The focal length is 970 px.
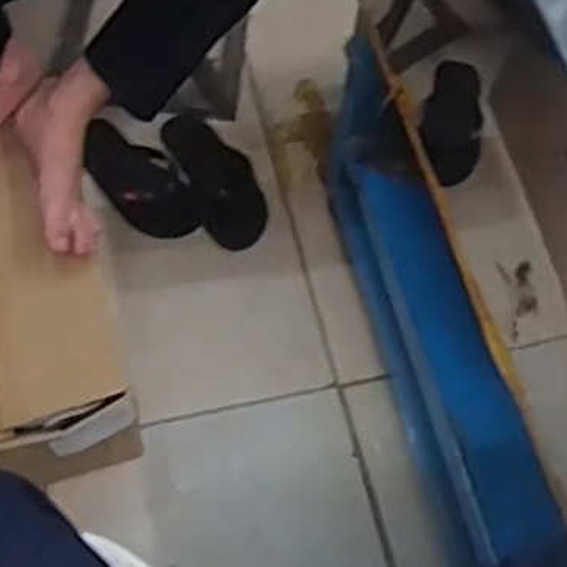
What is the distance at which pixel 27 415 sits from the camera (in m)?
1.069

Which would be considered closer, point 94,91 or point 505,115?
point 94,91

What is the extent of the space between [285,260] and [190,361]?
0.201m

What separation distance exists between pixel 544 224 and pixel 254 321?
473mm

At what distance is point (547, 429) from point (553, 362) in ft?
0.308

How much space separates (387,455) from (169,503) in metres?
0.282

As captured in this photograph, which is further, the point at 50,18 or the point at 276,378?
the point at 50,18

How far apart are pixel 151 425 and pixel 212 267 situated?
0.814 ft

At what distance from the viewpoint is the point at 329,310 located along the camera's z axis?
1.375 metres

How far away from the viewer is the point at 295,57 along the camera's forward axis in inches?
60.89

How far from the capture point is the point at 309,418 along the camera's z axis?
1305mm

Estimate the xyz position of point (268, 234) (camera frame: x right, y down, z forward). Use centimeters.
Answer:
(-2.2, -7.4, 141.5)

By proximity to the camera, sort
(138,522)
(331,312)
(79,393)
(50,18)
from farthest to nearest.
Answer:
(50,18)
(331,312)
(138,522)
(79,393)

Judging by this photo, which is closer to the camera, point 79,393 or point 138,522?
point 79,393

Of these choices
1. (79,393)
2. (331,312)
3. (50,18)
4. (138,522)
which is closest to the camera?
(79,393)

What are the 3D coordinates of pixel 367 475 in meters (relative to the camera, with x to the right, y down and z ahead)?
(0.105, 0.239, 1.270)

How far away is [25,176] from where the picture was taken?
1.152 meters

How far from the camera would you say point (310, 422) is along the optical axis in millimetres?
1302

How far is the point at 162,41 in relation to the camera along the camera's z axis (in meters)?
1.061

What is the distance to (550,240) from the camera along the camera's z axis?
1464 millimetres

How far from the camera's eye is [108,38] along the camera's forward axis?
1.073 metres

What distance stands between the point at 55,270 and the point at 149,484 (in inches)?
12.43

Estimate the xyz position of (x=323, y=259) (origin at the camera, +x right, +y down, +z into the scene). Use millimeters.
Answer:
(57, -37, 1410)
